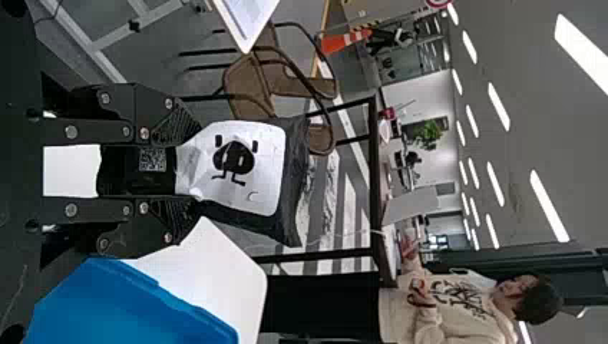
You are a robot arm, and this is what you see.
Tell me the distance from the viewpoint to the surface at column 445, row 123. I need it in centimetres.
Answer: 942.8 centimetres or so.
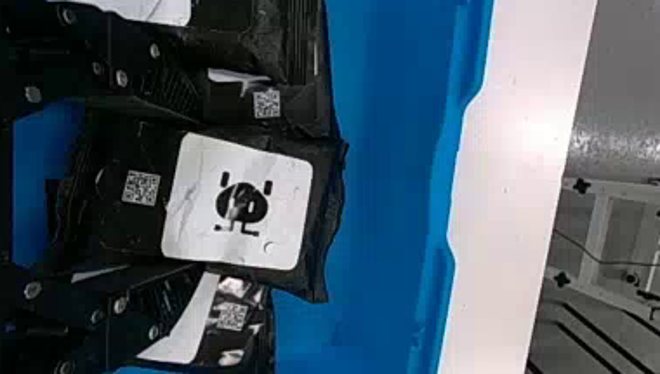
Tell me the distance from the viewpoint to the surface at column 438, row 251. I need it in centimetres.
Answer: 20.1 centimetres or so.
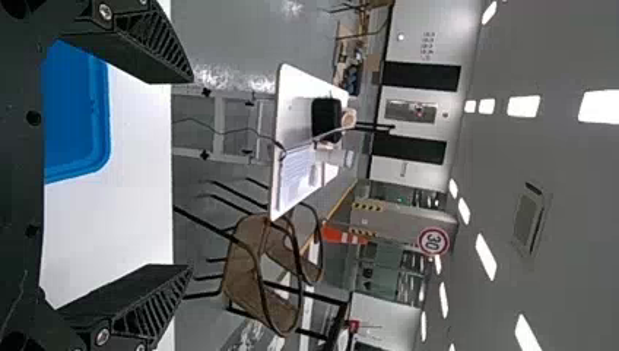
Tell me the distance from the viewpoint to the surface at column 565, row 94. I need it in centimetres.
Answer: 346.2 centimetres or so.
